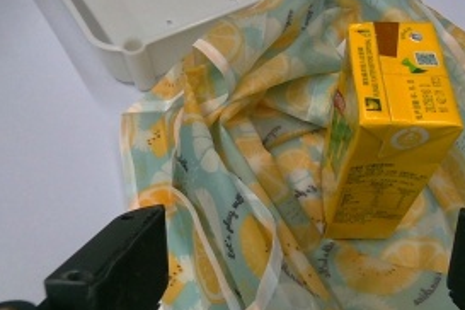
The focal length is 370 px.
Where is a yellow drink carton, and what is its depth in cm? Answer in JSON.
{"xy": [396, 125], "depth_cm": 14.1}
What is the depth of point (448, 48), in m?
0.261
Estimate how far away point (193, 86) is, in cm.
22.0
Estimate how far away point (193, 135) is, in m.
0.195
